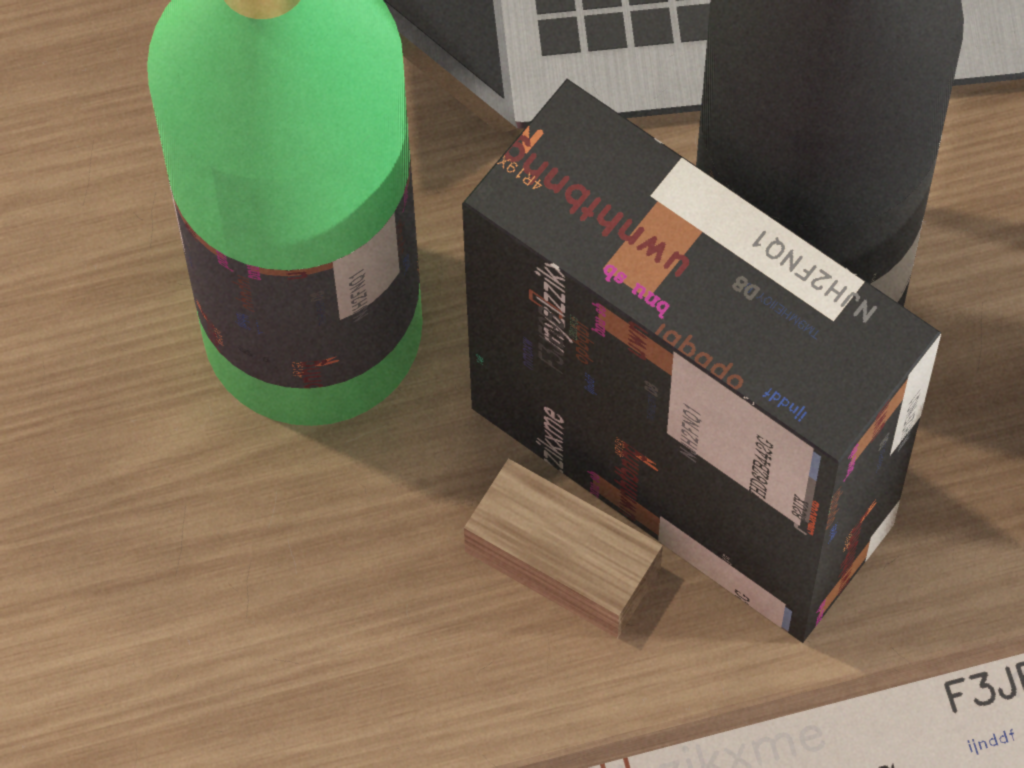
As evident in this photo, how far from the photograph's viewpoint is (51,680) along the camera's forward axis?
1507mm

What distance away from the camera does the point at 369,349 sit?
4.899 feet

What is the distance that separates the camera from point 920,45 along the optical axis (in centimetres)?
132.4

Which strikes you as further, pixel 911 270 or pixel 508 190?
pixel 911 270

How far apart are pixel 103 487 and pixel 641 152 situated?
0.956ft

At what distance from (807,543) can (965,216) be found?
22.0 centimetres

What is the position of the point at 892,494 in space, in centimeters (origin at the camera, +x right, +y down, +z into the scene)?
(14.3, 4.2, 147.5)

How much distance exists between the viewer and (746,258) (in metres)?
1.354

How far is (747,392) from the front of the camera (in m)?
1.336

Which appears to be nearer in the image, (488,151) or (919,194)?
(919,194)

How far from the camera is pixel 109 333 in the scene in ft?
5.120

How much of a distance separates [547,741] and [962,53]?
1.093ft

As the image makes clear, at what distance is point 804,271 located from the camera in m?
1.352

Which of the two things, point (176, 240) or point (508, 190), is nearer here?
point (508, 190)

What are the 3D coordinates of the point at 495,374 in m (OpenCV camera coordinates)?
(-0.006, -0.004, 1.492)

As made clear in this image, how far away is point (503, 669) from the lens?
4.946 ft

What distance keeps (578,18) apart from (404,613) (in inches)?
10.27
